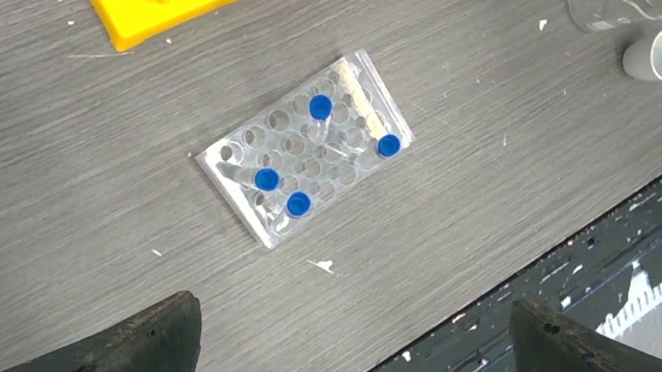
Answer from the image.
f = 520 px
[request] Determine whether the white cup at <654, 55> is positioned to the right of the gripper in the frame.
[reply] yes
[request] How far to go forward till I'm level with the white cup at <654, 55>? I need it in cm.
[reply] 33.6 centimetres
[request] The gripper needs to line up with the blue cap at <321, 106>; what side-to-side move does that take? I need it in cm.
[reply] 2.0 centimetres left
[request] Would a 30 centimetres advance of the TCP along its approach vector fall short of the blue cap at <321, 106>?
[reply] no
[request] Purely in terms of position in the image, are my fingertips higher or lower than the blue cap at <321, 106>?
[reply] lower
